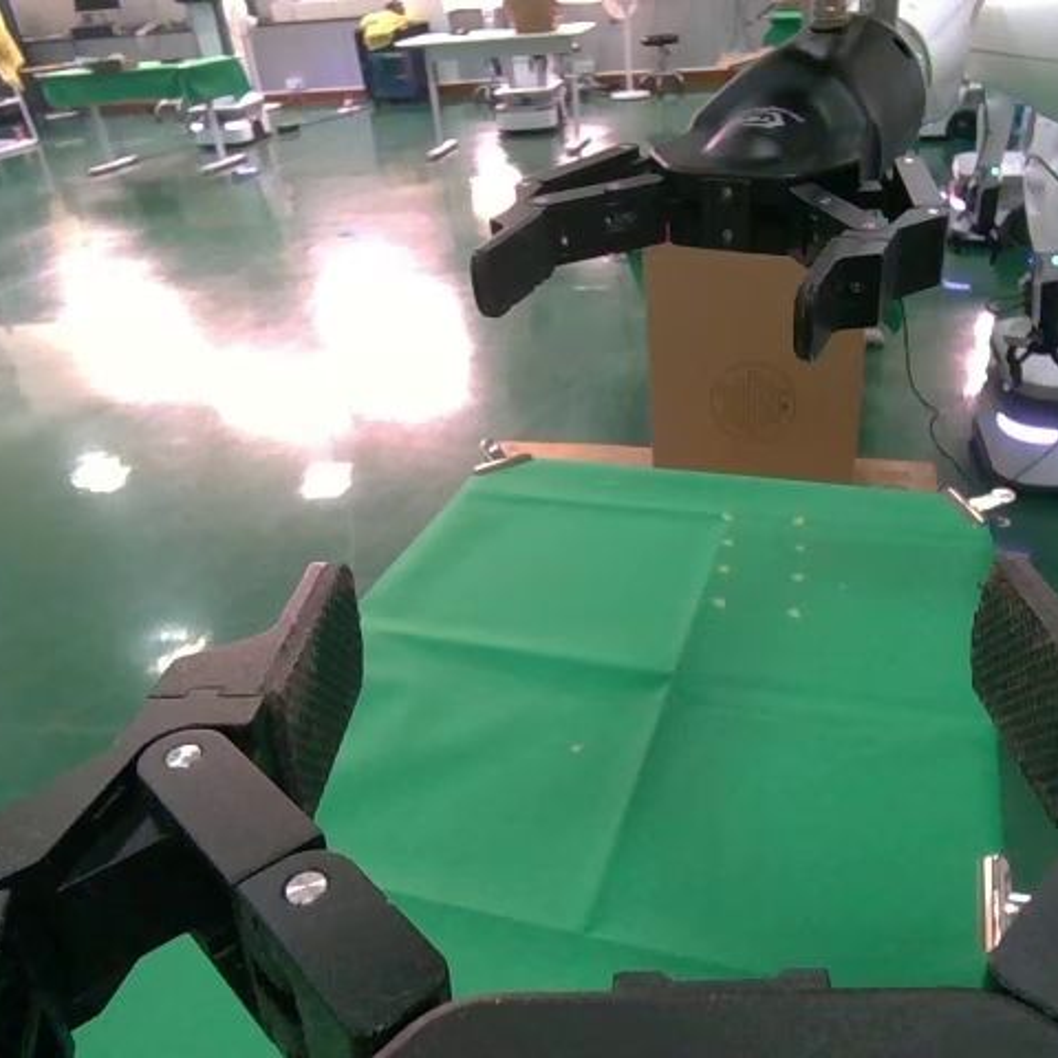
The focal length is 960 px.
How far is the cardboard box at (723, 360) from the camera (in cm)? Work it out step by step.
Actual size ≈ 46.4 cm
Endpoints: (649, 355), (862, 372)
Apparent size = √((862 - 649)² + (372 - 355)²) = 214 px
Depth = focal length · actual size / apparent size = 960 · 46.4 / 214 = 208.1 cm
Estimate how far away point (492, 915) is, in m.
0.658
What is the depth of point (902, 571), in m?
1.020
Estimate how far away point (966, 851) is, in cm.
70.8
